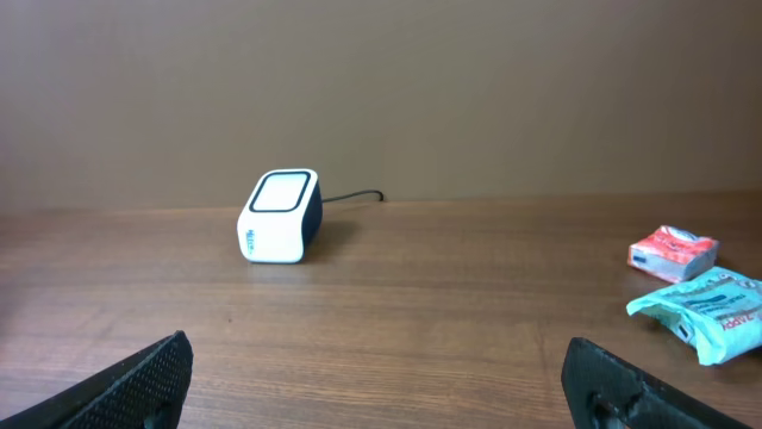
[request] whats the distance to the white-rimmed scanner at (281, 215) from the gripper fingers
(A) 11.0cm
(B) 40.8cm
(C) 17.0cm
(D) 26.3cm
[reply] (B)
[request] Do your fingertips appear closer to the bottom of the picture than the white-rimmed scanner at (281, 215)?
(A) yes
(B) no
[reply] (A)
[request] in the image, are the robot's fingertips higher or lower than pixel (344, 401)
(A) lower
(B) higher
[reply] (B)
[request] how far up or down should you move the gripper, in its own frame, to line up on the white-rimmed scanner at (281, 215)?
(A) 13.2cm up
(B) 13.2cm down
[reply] (B)
